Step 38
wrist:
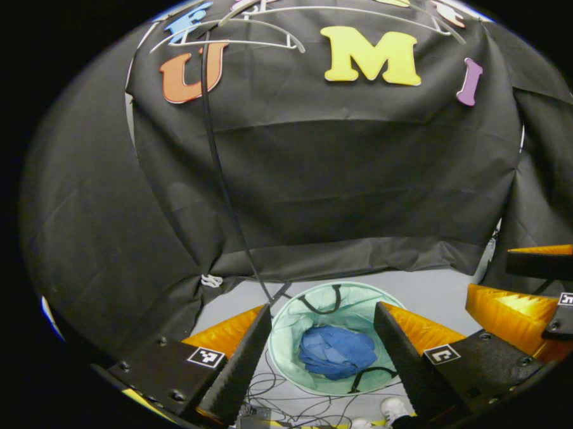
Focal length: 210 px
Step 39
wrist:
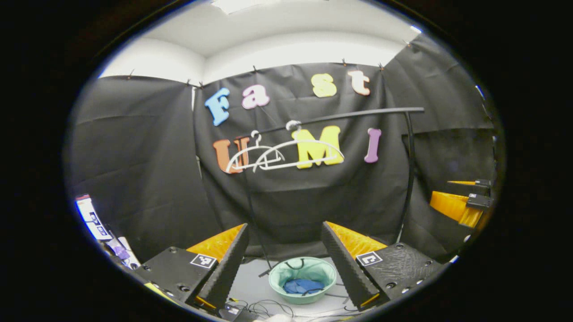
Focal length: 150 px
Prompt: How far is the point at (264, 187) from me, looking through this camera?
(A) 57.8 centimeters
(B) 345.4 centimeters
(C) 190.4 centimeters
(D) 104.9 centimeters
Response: D

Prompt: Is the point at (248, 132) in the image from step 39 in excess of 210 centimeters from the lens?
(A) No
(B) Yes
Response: A

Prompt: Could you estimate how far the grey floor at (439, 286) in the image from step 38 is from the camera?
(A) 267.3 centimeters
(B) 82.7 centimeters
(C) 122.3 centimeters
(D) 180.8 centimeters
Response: B

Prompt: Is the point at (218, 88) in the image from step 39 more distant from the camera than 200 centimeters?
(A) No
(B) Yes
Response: A

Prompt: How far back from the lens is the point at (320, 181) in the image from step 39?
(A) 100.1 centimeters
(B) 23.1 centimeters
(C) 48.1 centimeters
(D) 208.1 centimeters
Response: A

